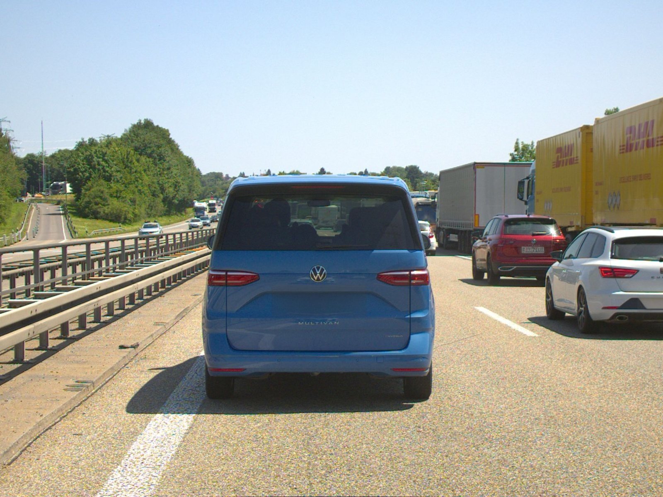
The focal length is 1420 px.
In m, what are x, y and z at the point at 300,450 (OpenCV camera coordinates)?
(-0.20, 1.30, 9.24)

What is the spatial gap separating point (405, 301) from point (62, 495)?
151 inches

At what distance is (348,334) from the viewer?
1086 cm

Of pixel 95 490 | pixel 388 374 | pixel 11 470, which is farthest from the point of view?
pixel 388 374

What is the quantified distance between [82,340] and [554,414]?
682 centimetres

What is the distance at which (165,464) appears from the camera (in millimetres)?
8709

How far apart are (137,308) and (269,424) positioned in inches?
449

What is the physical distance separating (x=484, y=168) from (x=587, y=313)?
1596 inches

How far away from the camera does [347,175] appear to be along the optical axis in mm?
11409

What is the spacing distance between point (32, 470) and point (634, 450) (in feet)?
12.6

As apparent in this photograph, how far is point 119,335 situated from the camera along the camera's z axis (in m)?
16.9

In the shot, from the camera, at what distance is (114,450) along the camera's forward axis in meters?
9.25

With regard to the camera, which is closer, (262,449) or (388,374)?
(262,449)

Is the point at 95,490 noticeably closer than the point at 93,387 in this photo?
Yes

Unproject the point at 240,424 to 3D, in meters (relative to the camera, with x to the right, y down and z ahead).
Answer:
(-0.67, 1.28, 10.41)

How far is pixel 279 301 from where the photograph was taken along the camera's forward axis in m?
10.9

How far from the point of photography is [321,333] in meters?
10.8

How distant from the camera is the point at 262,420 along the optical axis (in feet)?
34.7

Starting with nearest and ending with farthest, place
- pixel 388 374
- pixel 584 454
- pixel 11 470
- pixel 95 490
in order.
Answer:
pixel 95 490 < pixel 11 470 < pixel 584 454 < pixel 388 374

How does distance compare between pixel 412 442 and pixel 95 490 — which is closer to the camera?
pixel 95 490

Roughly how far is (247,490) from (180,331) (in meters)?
10.8

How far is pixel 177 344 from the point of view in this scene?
16.7 metres

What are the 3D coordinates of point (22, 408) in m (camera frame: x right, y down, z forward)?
(-2.32, 1.19, 10.66)
